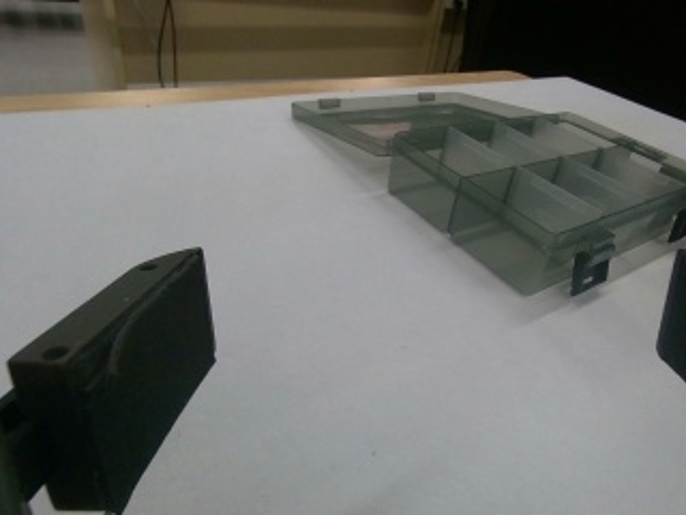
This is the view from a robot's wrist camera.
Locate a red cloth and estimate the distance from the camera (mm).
No red cloth in view
